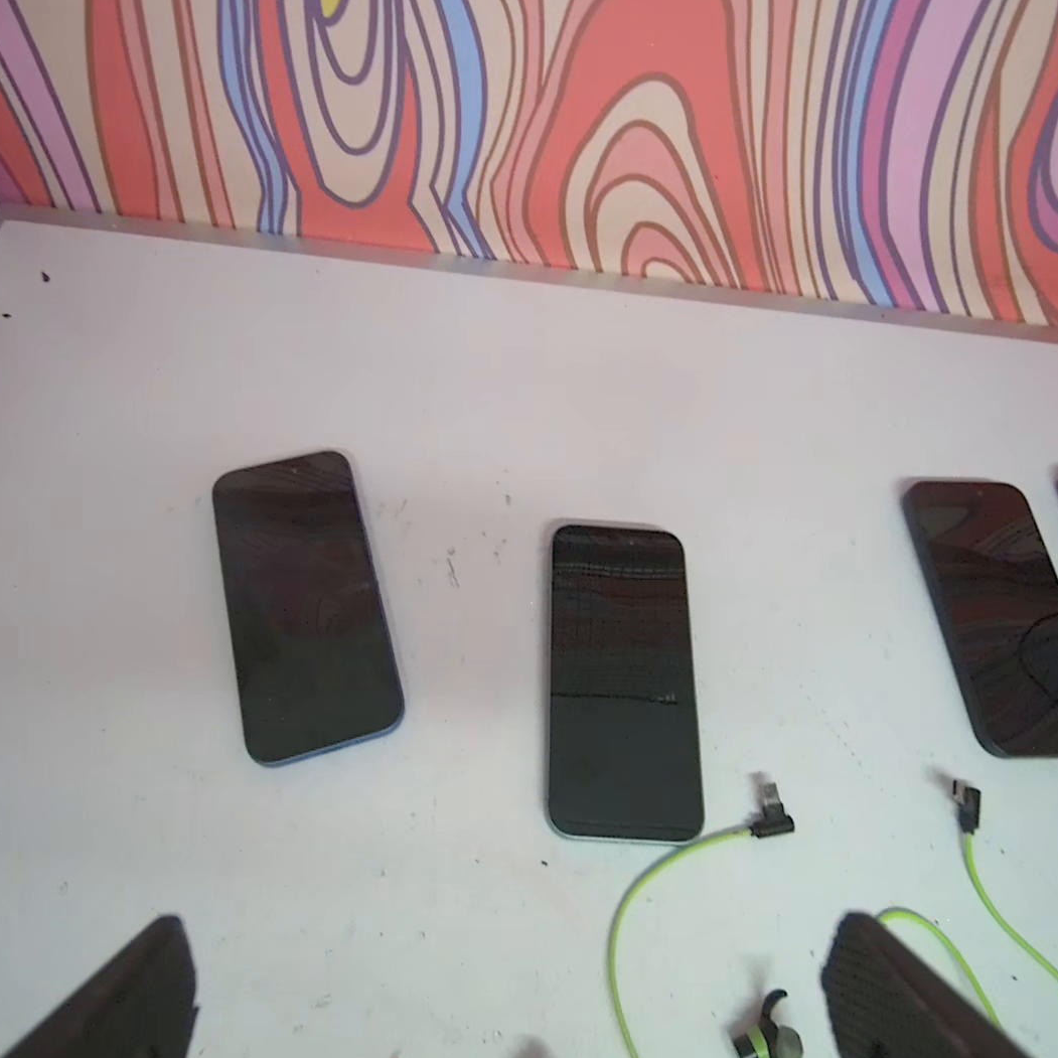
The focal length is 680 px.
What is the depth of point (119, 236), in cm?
43.8
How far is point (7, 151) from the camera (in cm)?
43.9
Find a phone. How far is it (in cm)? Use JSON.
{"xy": [1028, 684], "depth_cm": 34.1}
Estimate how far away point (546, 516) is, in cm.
37.0
